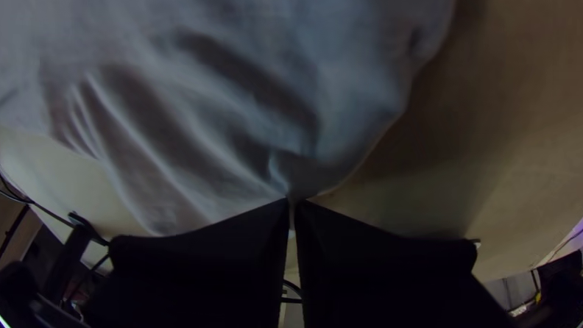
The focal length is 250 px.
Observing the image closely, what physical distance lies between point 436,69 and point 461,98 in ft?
0.061

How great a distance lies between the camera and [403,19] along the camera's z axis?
0.195 feet

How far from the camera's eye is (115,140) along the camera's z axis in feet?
0.351

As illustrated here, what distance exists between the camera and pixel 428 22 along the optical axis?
2.33 inches

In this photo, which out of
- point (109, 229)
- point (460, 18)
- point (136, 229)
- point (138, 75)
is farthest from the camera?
point (109, 229)

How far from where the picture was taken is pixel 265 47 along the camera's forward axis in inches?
3.00

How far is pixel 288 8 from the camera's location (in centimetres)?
6.6

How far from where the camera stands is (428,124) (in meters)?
0.094

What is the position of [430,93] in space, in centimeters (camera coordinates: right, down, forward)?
(5.4, -2.6, 8.4)

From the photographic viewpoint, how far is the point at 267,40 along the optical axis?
0.074 meters

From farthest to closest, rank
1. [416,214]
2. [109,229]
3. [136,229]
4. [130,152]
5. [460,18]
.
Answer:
[109,229]
[136,229]
[416,214]
[130,152]
[460,18]

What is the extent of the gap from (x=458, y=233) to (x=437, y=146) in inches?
3.57

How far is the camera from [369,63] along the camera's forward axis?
0.069 meters

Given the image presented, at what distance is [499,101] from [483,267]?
208 mm

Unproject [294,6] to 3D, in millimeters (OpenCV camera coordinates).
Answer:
(1, -47, 65)

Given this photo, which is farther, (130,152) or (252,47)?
(130,152)

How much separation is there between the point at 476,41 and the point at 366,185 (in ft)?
0.272

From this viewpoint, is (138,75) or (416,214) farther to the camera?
(416,214)

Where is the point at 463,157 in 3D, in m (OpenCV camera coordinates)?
(0.084, -0.001, 0.103)

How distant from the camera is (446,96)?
0.084m

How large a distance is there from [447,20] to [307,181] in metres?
0.081

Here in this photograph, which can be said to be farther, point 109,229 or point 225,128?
point 109,229

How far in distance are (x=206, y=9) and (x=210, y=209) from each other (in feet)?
0.317
